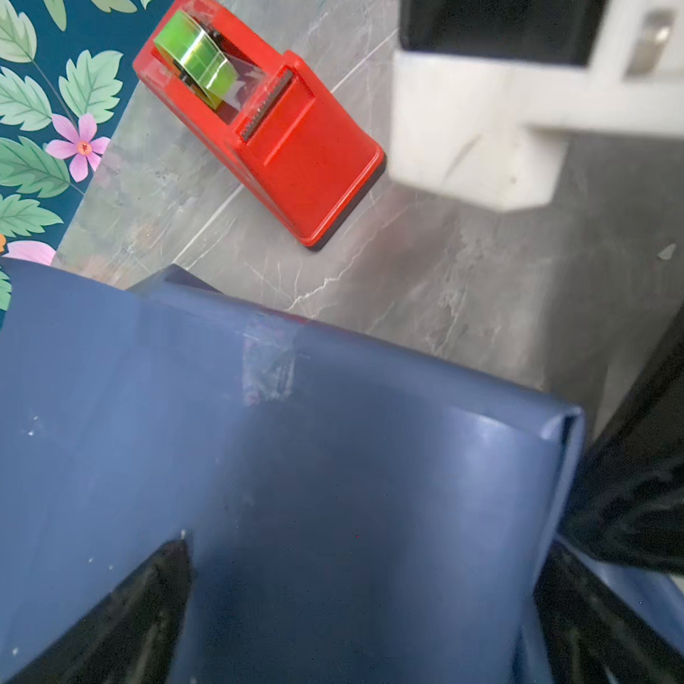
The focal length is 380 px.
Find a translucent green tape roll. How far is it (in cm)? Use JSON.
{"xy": [184, 41], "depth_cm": 19.1}
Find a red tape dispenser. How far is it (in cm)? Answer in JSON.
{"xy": [245, 129], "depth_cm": 15.7}
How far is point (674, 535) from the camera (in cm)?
9.7
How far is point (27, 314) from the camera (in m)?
0.17
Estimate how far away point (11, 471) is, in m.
0.15
